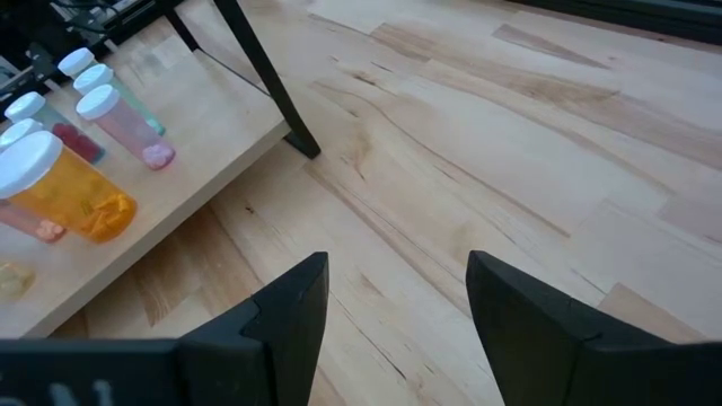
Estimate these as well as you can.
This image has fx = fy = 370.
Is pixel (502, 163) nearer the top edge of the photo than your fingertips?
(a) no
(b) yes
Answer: (b) yes
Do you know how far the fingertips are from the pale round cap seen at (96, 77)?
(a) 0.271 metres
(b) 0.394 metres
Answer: (a) 0.271 metres
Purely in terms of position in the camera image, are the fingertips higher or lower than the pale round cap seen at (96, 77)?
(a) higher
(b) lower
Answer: (b) lower
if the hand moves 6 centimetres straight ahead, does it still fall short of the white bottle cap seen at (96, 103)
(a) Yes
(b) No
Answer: (a) Yes
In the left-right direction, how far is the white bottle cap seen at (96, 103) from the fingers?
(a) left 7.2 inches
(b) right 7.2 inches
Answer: (a) left 7.2 inches
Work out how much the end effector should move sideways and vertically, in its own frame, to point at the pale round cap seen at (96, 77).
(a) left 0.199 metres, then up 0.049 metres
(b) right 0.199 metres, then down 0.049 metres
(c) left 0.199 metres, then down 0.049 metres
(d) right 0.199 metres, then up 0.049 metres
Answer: (a) left 0.199 metres, then up 0.049 metres
